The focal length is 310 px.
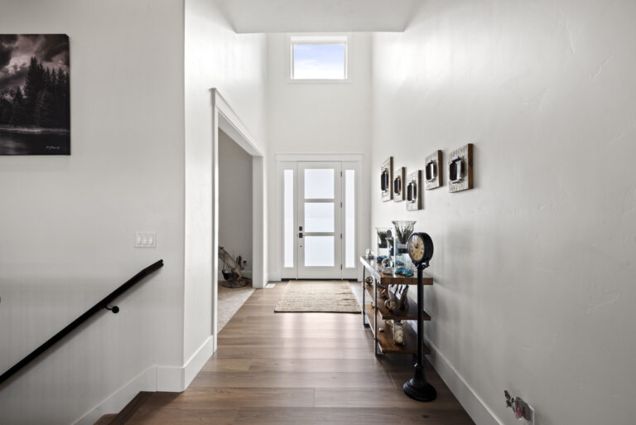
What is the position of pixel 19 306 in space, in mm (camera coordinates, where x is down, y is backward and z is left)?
(674, -2203, 2130)

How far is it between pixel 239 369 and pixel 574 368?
216 centimetres

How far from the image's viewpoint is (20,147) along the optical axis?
2197 mm

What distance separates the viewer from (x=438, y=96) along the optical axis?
2.44 metres

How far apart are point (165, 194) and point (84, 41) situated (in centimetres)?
122

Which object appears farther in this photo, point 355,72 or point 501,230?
point 355,72

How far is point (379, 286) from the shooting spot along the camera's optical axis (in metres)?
3.50

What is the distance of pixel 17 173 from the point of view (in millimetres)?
2201

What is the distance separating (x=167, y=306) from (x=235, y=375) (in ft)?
2.48

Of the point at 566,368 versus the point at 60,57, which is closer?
the point at 566,368

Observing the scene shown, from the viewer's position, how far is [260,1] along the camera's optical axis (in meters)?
2.85

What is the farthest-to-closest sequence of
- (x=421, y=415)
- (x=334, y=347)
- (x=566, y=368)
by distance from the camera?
(x=334, y=347) → (x=421, y=415) → (x=566, y=368)

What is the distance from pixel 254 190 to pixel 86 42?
3.20m

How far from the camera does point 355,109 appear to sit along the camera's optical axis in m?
5.72

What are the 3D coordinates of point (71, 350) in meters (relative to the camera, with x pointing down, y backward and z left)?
(0.97, -2.18, 1.74)

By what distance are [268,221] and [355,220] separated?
1.59 metres

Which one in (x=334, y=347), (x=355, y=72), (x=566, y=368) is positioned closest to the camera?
(x=566, y=368)

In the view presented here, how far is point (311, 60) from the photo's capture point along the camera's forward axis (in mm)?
5875

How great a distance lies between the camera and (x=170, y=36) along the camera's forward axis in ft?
7.13

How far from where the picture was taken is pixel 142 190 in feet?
7.17

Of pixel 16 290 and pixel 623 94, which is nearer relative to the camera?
pixel 623 94

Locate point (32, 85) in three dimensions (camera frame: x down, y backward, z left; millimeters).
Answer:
(-897, -2186, 2019)

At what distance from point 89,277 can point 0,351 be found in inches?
33.4
